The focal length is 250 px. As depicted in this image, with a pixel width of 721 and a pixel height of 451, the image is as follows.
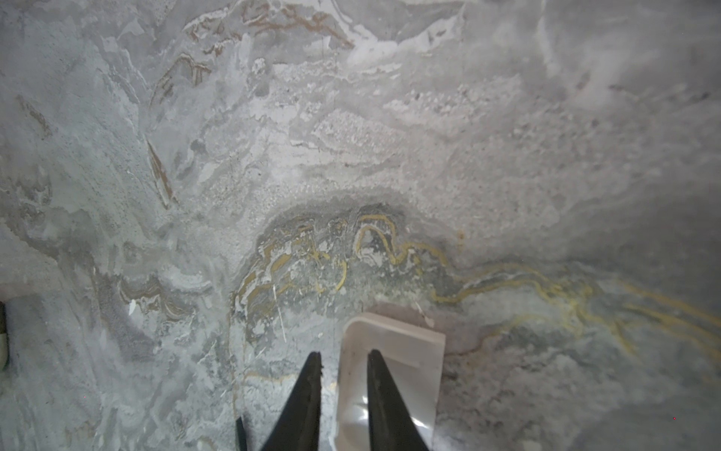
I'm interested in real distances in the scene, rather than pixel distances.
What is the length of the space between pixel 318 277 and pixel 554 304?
0.087m

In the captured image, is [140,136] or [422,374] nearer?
[422,374]

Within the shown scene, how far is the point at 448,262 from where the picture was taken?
9.4cm

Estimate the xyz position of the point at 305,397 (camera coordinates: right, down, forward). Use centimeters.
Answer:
(-1.0, 4.7, 7.1)

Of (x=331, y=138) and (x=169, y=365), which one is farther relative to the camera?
(x=169, y=365)

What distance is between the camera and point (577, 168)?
0.078 metres

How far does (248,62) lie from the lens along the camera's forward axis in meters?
0.139

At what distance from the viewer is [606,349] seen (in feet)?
0.245

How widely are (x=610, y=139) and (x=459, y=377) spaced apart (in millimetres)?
86

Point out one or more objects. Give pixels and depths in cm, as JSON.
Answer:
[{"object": "cover", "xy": [406, 343], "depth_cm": 9.7}]

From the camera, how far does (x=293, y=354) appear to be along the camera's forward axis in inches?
4.82

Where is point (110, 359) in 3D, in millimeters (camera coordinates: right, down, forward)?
(-179, 101, 195)

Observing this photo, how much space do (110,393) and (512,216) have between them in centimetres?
29.0

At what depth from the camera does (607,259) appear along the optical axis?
0.246ft

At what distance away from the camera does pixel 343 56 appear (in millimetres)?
114

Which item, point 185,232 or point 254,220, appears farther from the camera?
point 185,232

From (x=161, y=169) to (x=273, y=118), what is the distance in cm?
9.8

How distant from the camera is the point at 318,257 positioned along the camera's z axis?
0.386ft
